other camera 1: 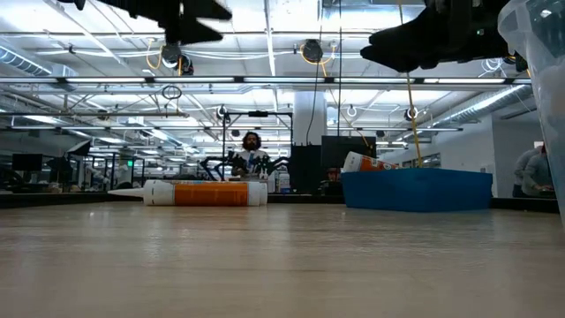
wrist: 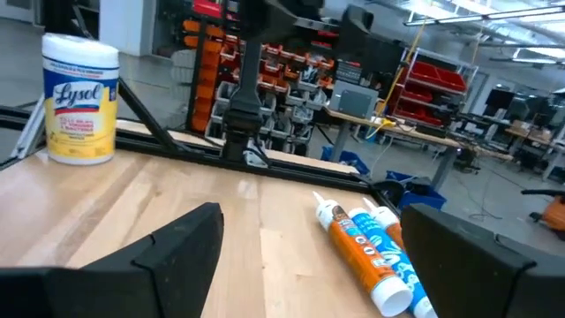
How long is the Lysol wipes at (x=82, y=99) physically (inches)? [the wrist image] Best guess, 8.5 inches.
